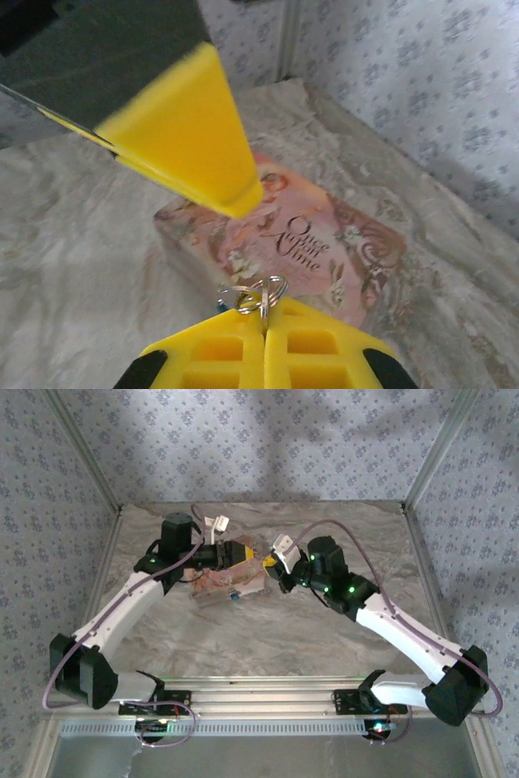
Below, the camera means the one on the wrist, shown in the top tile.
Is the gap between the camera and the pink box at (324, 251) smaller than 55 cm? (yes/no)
yes
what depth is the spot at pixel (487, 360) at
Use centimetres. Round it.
36 cm
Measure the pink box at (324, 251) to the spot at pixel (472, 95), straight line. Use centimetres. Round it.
33 cm
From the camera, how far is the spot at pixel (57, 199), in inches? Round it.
19 in
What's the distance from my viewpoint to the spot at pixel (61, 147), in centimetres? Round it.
55 cm
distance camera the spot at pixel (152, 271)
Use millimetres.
406 mm
